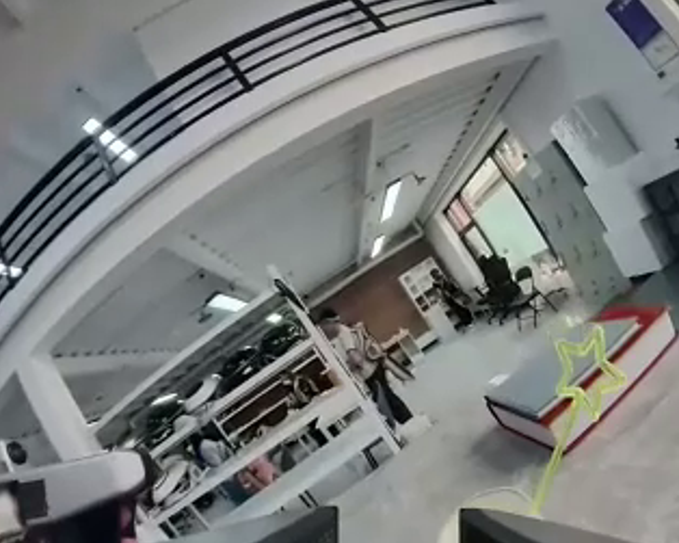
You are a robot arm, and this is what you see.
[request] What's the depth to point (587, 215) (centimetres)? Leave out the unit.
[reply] 284.0
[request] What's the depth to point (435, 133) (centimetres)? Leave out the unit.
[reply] 415.8
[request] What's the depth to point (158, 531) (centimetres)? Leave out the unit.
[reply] 201.2
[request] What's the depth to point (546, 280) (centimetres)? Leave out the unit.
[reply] 441.3
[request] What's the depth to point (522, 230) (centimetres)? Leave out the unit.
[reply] 467.9
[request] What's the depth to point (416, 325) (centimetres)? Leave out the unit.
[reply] 519.0
